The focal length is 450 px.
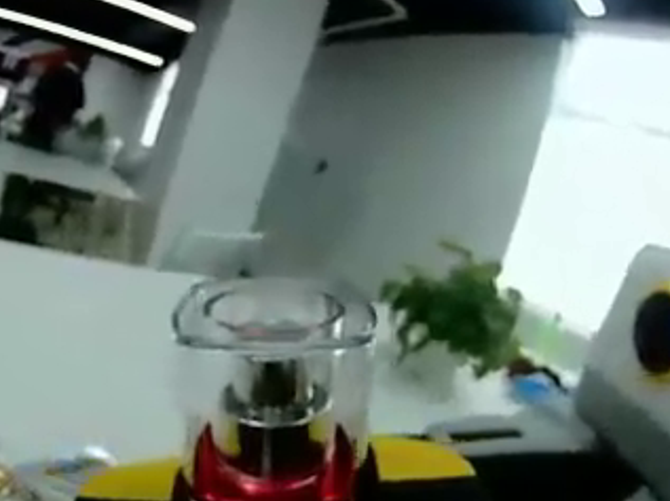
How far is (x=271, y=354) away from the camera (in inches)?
3.35

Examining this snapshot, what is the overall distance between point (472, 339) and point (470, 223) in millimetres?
1894

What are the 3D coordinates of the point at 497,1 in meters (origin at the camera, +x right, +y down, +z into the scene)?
(1.261, -1.792, 2.804)

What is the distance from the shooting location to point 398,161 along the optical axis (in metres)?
3.246

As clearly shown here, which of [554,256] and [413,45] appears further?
[413,45]

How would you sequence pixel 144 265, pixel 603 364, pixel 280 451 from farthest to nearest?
1. pixel 144 265
2. pixel 603 364
3. pixel 280 451

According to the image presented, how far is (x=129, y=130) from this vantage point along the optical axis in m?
5.071

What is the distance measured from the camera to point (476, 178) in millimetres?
2796

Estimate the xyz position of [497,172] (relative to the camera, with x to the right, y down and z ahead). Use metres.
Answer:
(1.037, -0.479, 2.693)

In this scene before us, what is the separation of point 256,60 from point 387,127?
111.6cm

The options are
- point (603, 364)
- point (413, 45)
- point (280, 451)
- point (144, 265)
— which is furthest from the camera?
point (413, 45)

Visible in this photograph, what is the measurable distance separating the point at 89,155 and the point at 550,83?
3.764m

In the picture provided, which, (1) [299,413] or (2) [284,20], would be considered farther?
(2) [284,20]

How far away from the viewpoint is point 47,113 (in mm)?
3292

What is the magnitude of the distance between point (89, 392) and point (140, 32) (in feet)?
18.736

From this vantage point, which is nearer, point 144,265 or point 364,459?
point 364,459

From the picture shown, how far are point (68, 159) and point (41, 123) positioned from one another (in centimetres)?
71.1

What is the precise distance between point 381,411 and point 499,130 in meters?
2.380

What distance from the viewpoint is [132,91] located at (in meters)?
5.013

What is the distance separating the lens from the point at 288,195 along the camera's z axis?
4029 mm

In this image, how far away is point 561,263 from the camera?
2.336 metres

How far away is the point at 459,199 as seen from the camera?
2858 millimetres

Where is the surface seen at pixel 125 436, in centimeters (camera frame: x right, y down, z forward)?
(-25.1, 23.5, 48.1)
